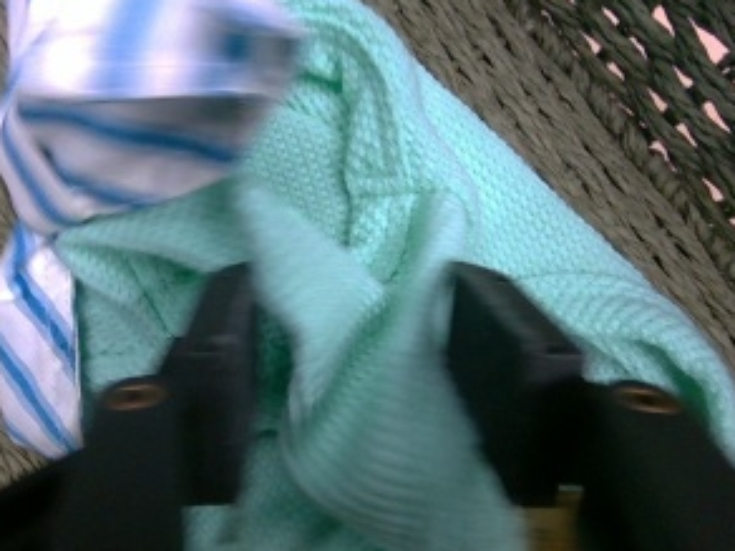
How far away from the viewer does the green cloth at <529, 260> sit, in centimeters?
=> around 12.1 centimeters
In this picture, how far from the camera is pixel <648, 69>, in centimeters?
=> around 14.5 centimeters
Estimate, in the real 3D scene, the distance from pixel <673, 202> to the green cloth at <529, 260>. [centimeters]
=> around 6.4 centimeters
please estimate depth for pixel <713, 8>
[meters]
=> around 0.124 meters
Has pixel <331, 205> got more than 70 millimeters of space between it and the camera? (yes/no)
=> yes
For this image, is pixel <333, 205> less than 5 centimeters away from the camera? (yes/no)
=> no
